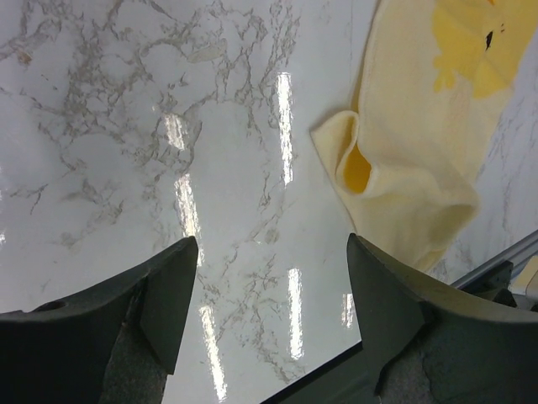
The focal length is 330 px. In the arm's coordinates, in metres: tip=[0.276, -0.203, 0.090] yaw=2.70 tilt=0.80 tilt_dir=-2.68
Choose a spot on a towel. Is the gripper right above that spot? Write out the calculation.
Towel: at (402, 164)
Spot straight below the gripper: (204, 202)
Offset right in the picture ≈ 0.191 m
Offset up in the picture ≈ 0.007 m
Picture right, in the arm's axes = (cos(yaw), sin(yaw)) = (cos(2.70), sin(2.70)) = (-0.904, 0.427)
Picture up, in the arm's axes = (-sin(yaw), cos(yaw)) = (-0.427, -0.904)
Move = offset right × picture right + offset up × picture up = 0.191 × (-0.904, 0.427) + 0.007 × (-0.427, -0.904) = (-0.176, 0.075) m
Target = tip + move = (0.276, -0.203) + (-0.176, 0.075) = (0.100, -0.128) m
Length of the move = √((-0.176)² + 0.075²) = 0.191 m
Lined up (within 0.02 m)? 0.191 ≥ 0.02, so no
